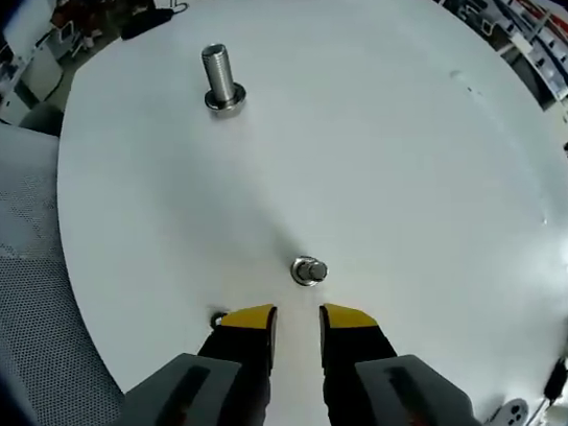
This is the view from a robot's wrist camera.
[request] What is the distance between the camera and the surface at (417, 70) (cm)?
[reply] 22.1 cm
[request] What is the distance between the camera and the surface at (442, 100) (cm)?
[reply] 20.8 cm
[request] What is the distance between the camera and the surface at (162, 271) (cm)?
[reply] 14.8 cm
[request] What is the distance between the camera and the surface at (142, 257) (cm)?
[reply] 15.0 cm
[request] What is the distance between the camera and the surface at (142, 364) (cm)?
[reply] 12.5 cm
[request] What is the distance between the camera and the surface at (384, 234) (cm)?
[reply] 16.1 cm
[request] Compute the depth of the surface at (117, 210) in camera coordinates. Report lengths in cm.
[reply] 15.8 cm
